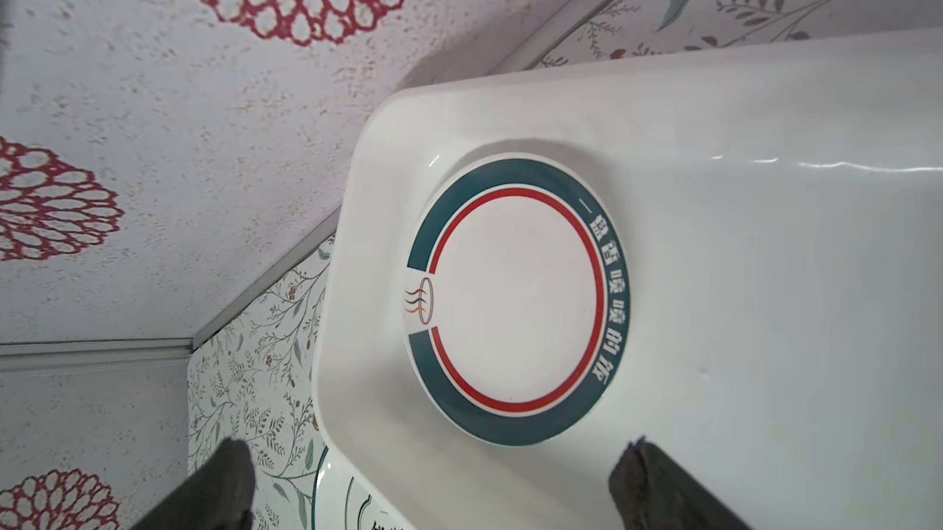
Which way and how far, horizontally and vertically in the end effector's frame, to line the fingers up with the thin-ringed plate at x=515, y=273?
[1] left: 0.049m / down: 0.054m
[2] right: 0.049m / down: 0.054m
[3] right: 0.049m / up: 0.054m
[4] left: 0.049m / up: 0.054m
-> [2]
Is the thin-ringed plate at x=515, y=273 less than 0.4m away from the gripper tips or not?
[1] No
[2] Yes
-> [2]
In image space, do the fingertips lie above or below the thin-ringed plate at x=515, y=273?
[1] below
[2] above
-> [1]
